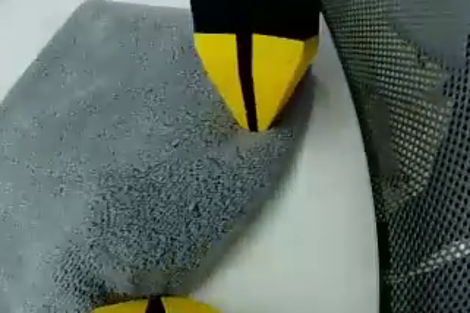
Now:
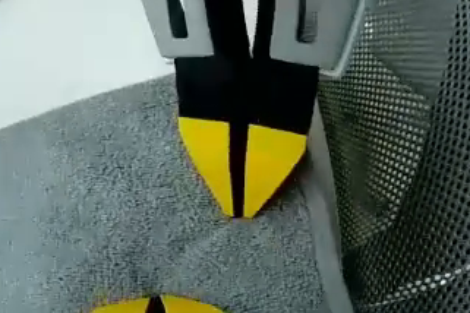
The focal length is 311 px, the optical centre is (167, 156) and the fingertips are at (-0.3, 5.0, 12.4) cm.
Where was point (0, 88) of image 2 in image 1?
[16, 64]
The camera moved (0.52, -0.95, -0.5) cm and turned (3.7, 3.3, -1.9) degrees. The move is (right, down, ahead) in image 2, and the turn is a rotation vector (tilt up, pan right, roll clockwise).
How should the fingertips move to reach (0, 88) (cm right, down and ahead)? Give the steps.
Same point in image 1: (16, 64)
Lens distortion: too large to triangulate
Estimated depth ≈ 25.9 cm
Right of the camera ≈ -15.8 cm
Down from the camera ≈ -6.5 cm
Offset = (right, down, depth) - fingertips = (-15.8, -6.5, 25.9) - (-0.3, 5.0, 12.4) = (-15.5, -11.5, 13.5) cm
Between the fingers? no
